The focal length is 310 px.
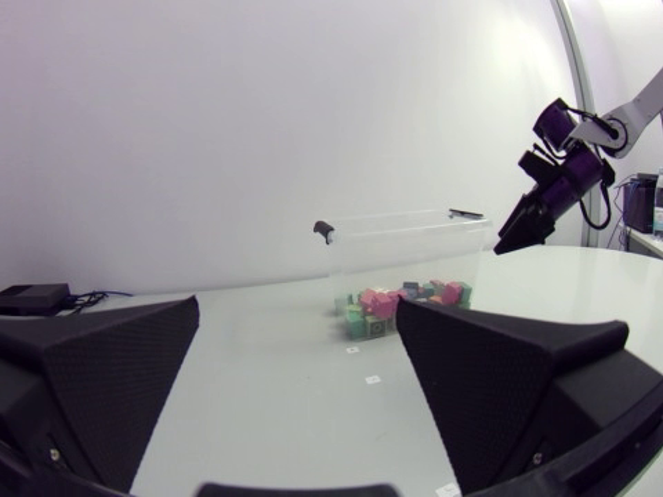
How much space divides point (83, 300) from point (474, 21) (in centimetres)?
150.8

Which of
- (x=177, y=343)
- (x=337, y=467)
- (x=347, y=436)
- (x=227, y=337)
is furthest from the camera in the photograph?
(x=227, y=337)

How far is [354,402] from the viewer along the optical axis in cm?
34.4

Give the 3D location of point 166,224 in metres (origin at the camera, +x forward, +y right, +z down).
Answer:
(0.709, -0.414, -0.057)

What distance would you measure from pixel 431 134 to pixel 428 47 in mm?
285

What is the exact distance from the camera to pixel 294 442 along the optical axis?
28.0 cm

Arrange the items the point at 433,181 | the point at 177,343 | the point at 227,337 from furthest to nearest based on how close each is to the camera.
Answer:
the point at 433,181 > the point at 227,337 > the point at 177,343

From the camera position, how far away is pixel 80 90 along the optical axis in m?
0.557

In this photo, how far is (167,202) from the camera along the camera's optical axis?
2.292 feet

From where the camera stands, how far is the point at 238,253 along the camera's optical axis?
773mm

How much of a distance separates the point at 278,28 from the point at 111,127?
0.515 metres

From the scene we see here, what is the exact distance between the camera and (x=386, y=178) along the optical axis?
83.6 centimetres

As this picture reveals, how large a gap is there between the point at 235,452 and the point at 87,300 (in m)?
0.635

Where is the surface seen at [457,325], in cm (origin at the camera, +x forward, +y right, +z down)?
(7.4, 3.3, 2.0)

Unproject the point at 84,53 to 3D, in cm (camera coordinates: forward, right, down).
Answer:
(53.1, -66.6, -53.3)

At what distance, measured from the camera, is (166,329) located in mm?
77

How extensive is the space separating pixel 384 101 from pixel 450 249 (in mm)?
511

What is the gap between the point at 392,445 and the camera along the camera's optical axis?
0.269 metres

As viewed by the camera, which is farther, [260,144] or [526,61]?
[526,61]

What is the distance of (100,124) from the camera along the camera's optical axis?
0.601 meters

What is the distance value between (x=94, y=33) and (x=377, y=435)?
3.540ft

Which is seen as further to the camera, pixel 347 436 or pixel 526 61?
pixel 526 61

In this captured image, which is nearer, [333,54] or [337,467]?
[337,467]
